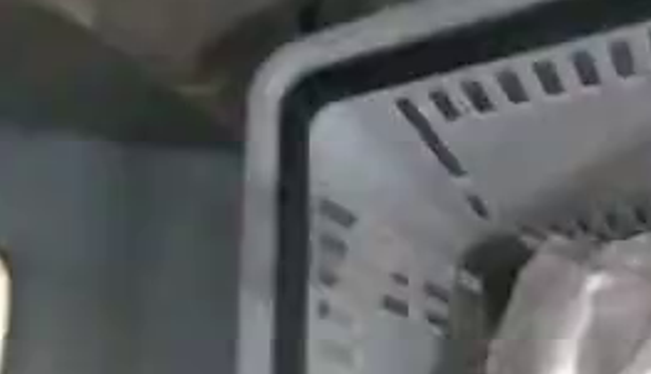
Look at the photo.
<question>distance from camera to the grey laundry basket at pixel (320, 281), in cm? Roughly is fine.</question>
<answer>Around 27 cm</answer>
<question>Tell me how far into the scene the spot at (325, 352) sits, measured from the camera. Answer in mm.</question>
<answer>Around 267 mm</answer>
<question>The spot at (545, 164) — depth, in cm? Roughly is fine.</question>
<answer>Around 30 cm</answer>
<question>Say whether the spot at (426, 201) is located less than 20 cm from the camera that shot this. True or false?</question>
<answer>False</answer>
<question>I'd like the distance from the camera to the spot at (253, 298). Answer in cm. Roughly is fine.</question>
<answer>Around 25 cm</answer>
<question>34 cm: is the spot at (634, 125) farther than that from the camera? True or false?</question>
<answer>False</answer>
